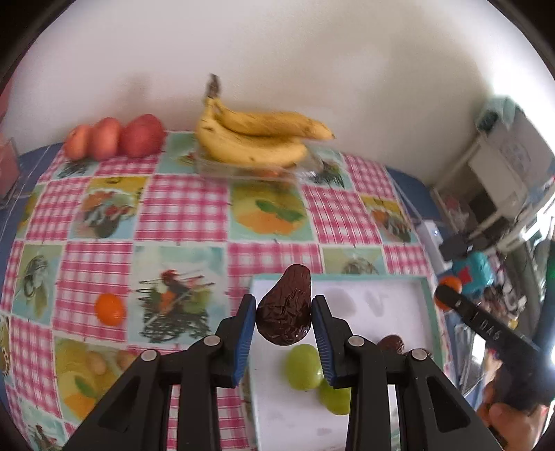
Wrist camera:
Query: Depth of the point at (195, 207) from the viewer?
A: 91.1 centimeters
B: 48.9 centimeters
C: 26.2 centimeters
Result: C
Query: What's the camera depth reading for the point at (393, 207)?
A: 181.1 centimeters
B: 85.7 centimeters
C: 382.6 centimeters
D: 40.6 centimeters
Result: D
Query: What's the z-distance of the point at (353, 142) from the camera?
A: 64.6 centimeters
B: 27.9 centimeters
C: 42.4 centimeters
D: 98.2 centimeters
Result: C
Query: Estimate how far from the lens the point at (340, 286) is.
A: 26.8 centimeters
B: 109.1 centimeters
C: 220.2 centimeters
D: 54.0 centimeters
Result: A
